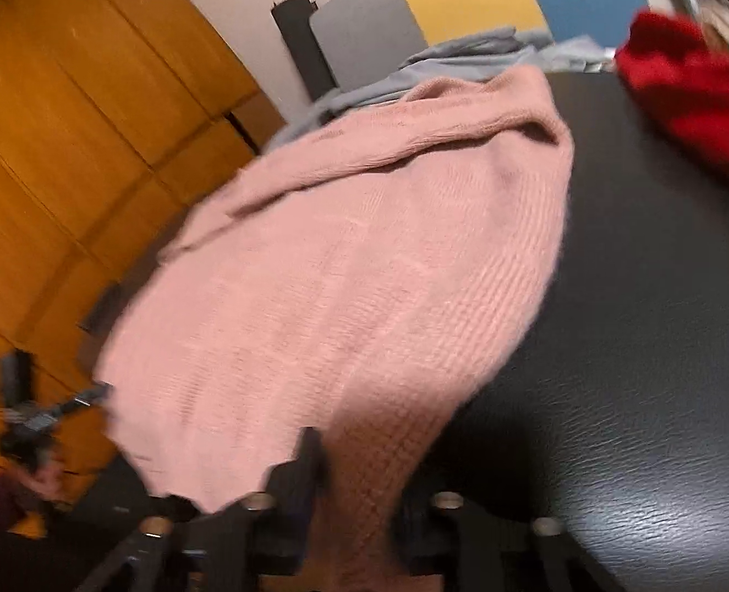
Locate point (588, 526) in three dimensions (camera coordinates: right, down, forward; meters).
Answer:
(0.083, 0.079, 0.080)

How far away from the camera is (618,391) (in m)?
0.108

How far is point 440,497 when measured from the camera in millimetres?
78

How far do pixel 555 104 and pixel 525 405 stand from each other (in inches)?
13.55

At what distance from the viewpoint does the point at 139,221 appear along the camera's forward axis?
0.979 meters

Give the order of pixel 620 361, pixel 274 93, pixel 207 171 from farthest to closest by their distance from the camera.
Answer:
pixel 274 93 > pixel 207 171 > pixel 620 361

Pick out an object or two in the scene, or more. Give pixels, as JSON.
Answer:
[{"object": "sweater", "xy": [347, 291]}]

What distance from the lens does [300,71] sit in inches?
45.12

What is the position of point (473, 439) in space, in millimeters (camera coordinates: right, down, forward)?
(46, 59, 127)

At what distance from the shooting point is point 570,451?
10.4 cm

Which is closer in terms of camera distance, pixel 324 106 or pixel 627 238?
pixel 627 238

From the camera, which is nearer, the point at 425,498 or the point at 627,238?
the point at 425,498

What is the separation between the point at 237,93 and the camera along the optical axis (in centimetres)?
128.9

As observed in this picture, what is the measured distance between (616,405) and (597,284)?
0.066 meters

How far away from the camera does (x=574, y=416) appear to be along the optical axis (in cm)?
11.2

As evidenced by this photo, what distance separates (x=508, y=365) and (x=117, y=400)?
0.356m

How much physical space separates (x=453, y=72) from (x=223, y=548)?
3.125ft

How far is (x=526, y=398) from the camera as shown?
5.04 inches
